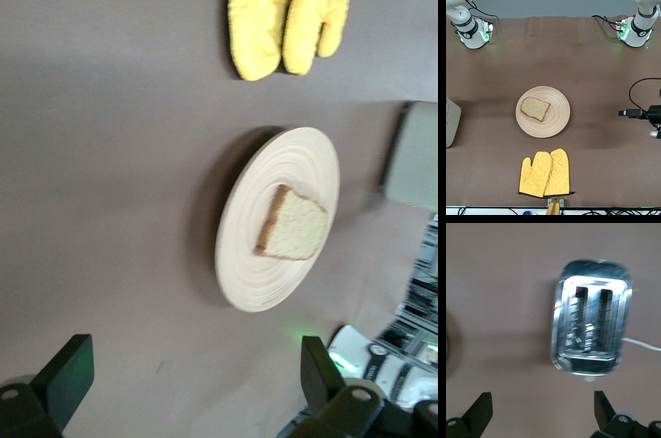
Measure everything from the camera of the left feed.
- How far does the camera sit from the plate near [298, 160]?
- 55.8 cm
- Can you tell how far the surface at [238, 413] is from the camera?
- 74.8 cm
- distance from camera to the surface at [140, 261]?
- 42.6 cm
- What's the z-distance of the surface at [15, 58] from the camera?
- 27.3 cm
